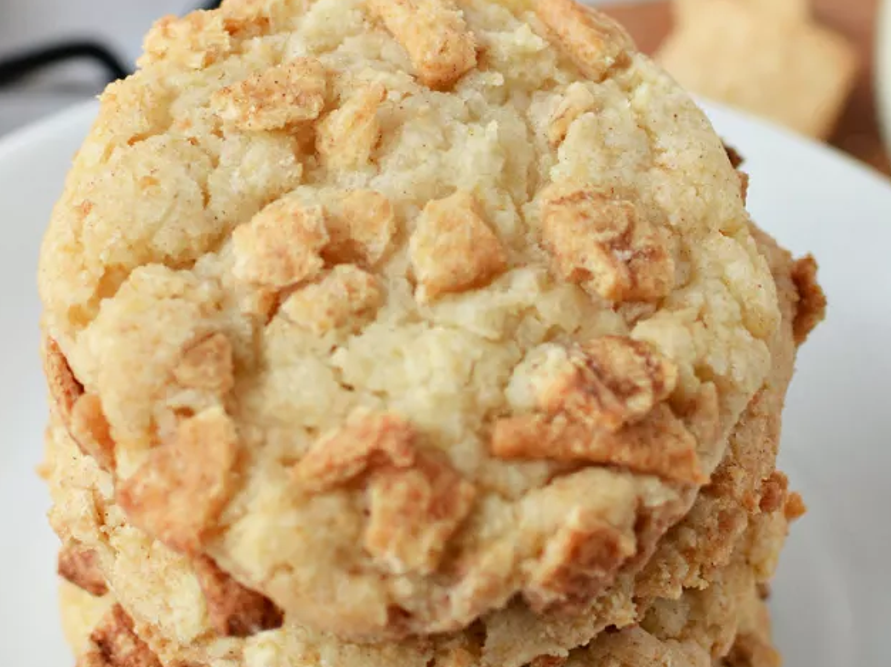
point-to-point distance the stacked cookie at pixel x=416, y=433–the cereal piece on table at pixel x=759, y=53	0.14 m
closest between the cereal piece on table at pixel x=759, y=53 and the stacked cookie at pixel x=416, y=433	the stacked cookie
